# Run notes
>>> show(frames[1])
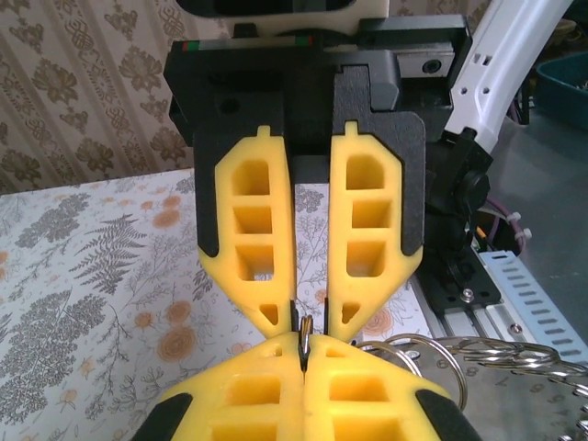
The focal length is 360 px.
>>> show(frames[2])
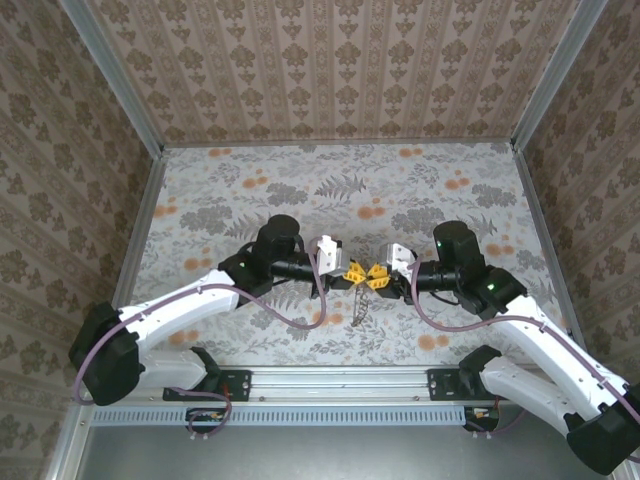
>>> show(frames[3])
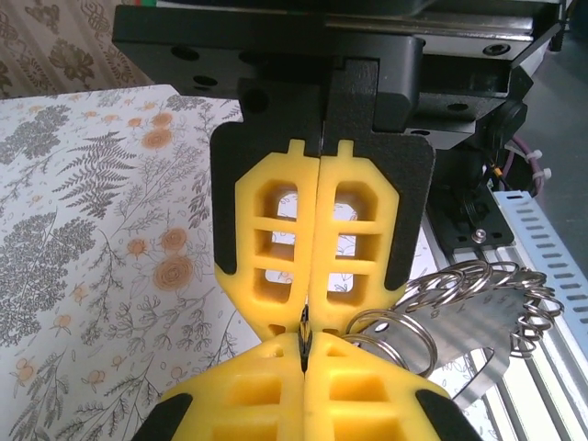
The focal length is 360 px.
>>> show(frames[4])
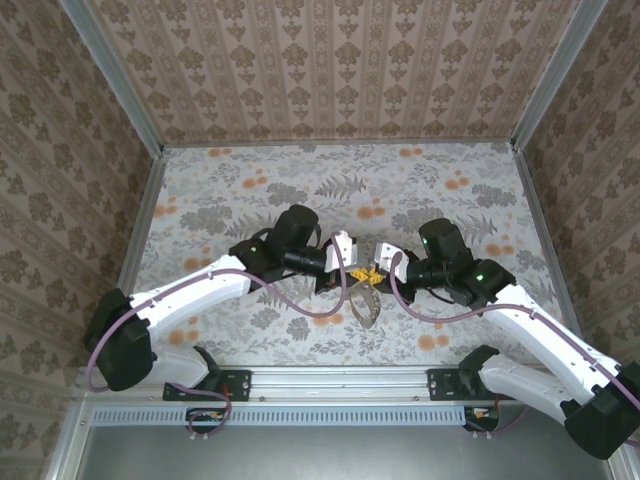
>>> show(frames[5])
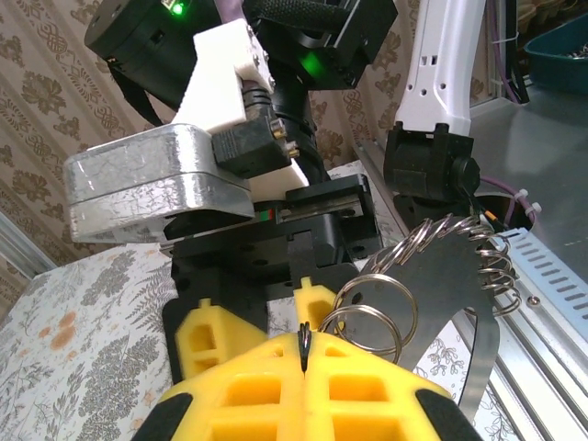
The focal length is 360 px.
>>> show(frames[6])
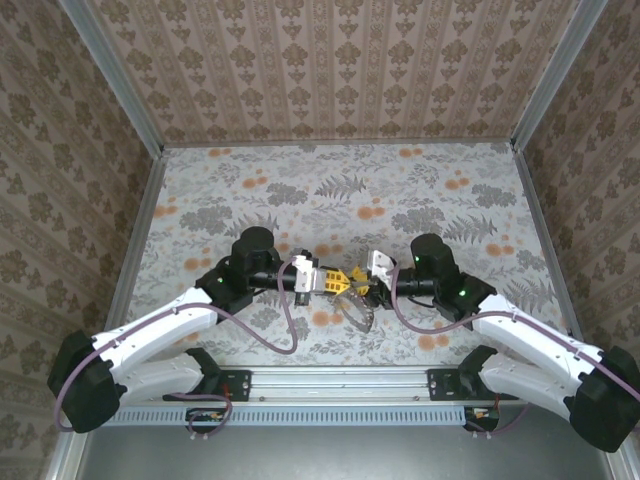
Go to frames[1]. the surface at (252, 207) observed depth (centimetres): 10
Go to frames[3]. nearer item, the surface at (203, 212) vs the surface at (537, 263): surface at (537, 263)
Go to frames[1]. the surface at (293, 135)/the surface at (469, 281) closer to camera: surface at (293, 135)
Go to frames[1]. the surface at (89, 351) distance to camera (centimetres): 37
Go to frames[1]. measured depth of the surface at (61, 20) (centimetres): 52
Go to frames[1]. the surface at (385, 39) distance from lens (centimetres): 11
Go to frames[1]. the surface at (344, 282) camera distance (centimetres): 10
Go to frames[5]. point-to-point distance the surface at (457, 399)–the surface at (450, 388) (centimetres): 1
